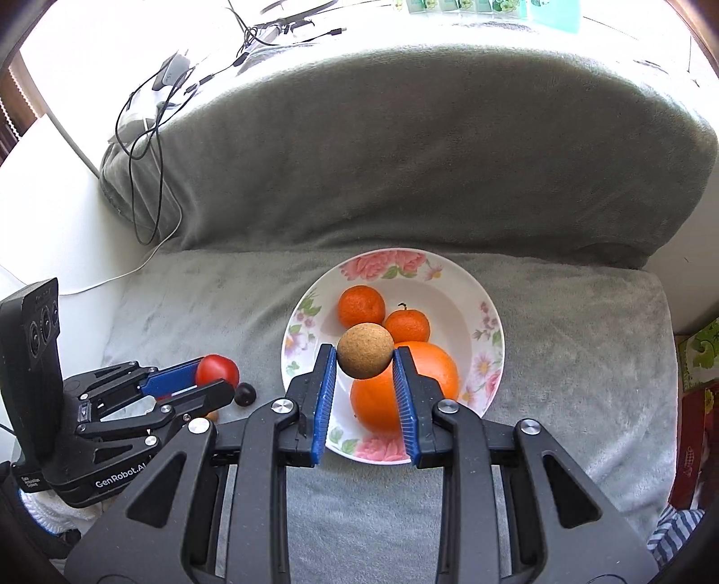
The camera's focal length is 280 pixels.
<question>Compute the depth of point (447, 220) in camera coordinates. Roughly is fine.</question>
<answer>Roughly 253mm.</answer>
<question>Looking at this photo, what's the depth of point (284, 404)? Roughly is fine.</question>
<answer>Roughly 78mm.</answer>
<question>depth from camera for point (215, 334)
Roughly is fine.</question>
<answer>Roughly 290mm.</answer>
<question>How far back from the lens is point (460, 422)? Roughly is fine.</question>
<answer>Roughly 68mm.</answer>
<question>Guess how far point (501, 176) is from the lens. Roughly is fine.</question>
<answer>Roughly 190mm.</answer>
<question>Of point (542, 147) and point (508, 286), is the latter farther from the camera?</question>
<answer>Yes.</answer>
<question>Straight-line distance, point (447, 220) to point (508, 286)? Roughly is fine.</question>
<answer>Roughly 86mm.</answer>
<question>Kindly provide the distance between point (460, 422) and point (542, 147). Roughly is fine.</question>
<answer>Roughly 194mm.</answer>
